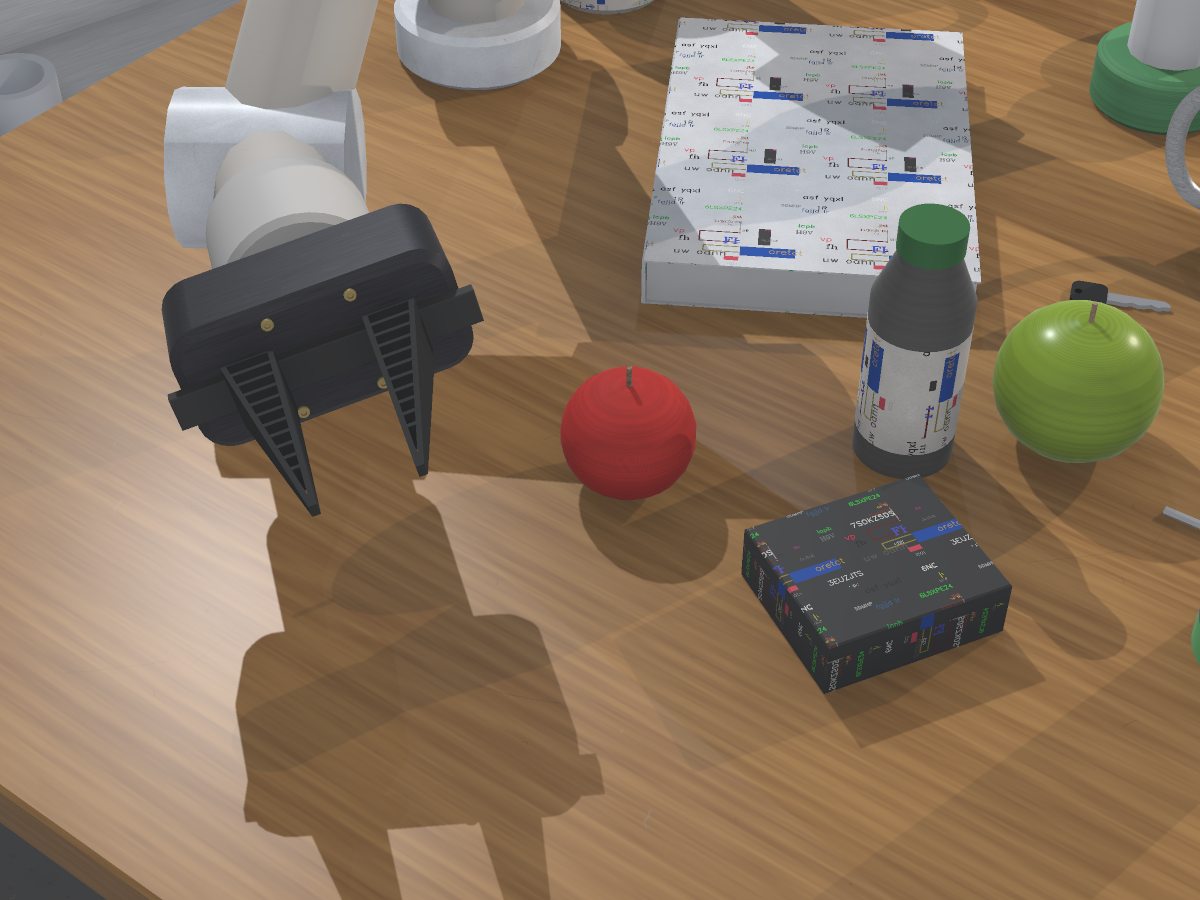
Prompt: What's the distance from my viewpoint to the box at (874, 582) in inches?
Response: 30.1

Prompt: How far does the book at (801, 162) lie from the point of view of this shot in inches?
Response: 39.3

Prompt: What's farther from the viewpoint: the bottle at (916, 347) or the key at (1113, 298)?
Response: key

Prompt: Depth order question: does point (537, 645) come after point (650, 294) going away from the camera? Return a boolean.
Response: False

Prompt: Judging from the image, how far is the bottle at (916, 347) from the book at (801, 162) in inches?
Response: 9.0

Prompt: Estimate depth: point (654, 29). Give it in inches.
Response: 45.6

Prompt: How far away from the viewer does point (650, 471) sit in inches?
Response: 31.9

